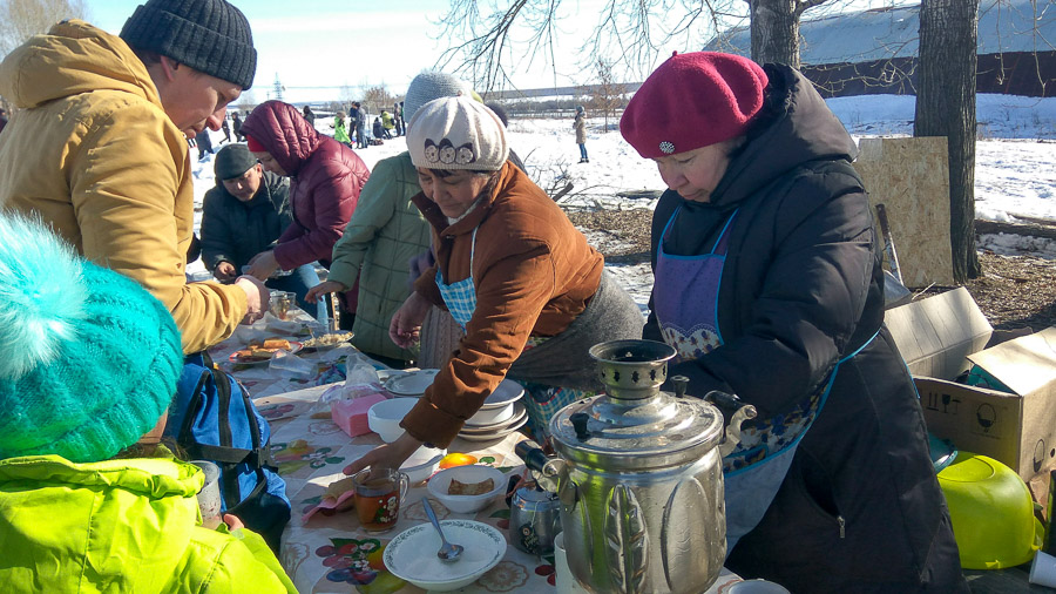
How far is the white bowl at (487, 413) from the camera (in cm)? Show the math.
Opposite edges: (466, 420), (511, 416)
Physical span: about 14.8 cm
Span in the image = sqrt((511 - 466)^2 + (420 - 416)^2) = 45 px
Focal length: about 700 px
Distance = focal length * physical span / span in the image = 700 * 14.8 / 45 = 230.2 cm
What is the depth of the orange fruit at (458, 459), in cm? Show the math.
Opposite edges: (439, 464), (476, 458)
Physical span: about 11.5 cm
Span in the image = sqrt((476 - 439)^2 + (464 - 458)^2) = 37 px
Distance = focal length * physical span / span in the image = 700 * 11.5 / 37 = 217.6 cm
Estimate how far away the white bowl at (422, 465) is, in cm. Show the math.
Opposite edges: (410, 482), (444, 450)
Physical span: about 13.7 cm
Span in the image = sqrt((444 - 410)^2 + (482 - 450)^2) = 47 px
Distance = focal length * physical span / span in the image = 700 * 13.7 / 47 = 204.0 cm
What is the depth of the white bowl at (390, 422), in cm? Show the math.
Opposite edges: (369, 428), (418, 400)
Physical span: about 18.8 cm
Span in the image = sqrt((418 - 369)^2 + (428 - 400)^2) = 56 px
Distance = focal length * physical span / span in the image = 700 * 18.8 / 56 = 235.0 cm
